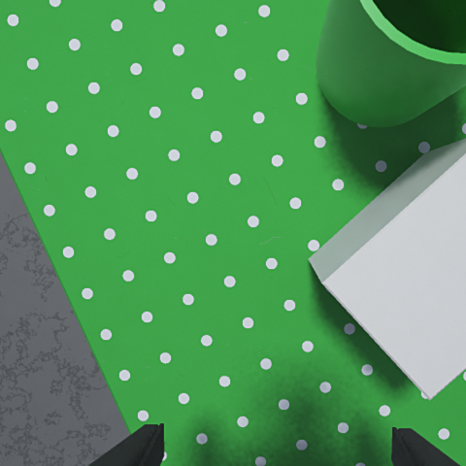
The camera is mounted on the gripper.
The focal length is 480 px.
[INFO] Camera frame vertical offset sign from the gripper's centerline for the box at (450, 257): Up.
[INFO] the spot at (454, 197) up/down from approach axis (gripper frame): Up by 7.2 cm.
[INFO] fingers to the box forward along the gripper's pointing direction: 2.9 cm.
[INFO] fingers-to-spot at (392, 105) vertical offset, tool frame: Up by 10.8 cm.
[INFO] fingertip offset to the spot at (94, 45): Left by 9.3 cm, up by 14.7 cm, forward by 11.0 cm.
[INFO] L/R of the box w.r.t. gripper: Right.
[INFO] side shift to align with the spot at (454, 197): Right by 6.1 cm.
